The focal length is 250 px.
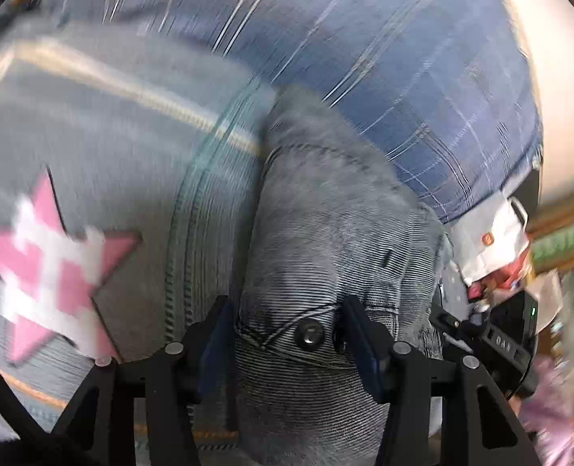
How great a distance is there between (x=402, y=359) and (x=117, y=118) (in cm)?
20.9

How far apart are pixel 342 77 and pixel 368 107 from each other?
0.196 ft

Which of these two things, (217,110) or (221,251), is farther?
(217,110)

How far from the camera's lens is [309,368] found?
0.10m

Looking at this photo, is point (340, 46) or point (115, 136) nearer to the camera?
point (115, 136)

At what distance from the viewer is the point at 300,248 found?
110 mm

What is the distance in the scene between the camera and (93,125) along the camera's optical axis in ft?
0.39

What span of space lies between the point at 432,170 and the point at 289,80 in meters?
0.31

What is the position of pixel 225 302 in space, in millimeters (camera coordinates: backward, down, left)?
(-103, 30, 27)

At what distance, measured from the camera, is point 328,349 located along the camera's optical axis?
0.10 metres

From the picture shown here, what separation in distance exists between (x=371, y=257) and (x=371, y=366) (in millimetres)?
63

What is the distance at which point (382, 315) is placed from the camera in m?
0.12

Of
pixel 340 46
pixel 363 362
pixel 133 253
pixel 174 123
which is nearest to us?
pixel 363 362

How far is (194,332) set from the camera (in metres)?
0.08

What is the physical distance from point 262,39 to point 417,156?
302mm

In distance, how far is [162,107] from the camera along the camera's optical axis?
153 mm

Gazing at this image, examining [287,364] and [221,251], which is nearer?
[287,364]

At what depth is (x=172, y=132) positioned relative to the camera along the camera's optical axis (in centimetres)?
15.0

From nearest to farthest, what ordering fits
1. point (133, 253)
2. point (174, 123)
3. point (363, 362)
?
point (363, 362) → point (133, 253) → point (174, 123)

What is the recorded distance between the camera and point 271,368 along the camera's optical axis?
0.10m

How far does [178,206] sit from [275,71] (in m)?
0.19

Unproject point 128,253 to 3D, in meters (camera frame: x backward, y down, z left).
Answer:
(-0.107, 0.010, 0.081)

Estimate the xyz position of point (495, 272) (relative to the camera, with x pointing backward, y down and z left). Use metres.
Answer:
(-0.482, 0.101, -0.561)
